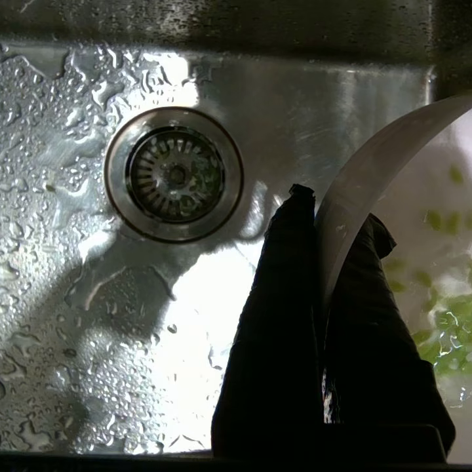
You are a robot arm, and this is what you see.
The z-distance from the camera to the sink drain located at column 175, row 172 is 37.0 cm.
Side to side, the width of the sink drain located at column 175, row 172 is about 11.5 cm.
